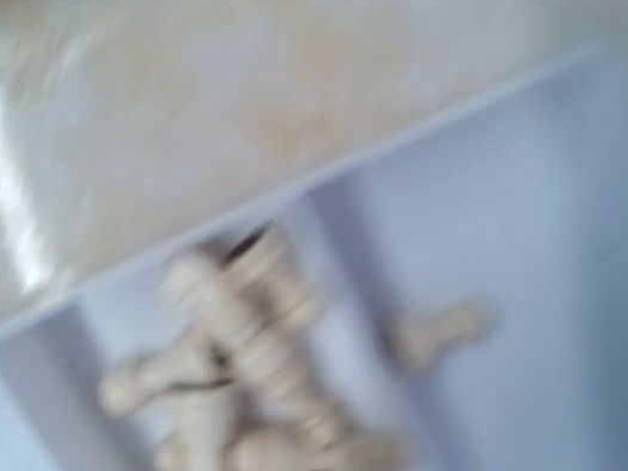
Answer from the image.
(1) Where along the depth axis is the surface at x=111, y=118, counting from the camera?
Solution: That's 15.3 cm.
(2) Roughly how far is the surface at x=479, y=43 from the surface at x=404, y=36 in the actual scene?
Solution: 2.1 cm
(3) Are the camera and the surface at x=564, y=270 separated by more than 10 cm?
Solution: Yes.
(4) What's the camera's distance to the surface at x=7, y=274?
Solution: About 15.6 cm.
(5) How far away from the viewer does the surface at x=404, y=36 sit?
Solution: The depth is 15.8 cm.
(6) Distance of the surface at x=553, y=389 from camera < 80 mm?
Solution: No.
